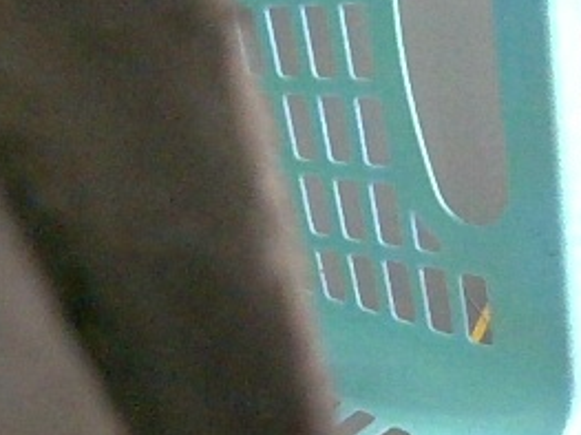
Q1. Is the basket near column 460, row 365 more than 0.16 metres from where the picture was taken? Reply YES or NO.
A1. YES

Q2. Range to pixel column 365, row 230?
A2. roughly 0.292 metres

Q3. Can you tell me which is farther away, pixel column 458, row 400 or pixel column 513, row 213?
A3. pixel column 458, row 400

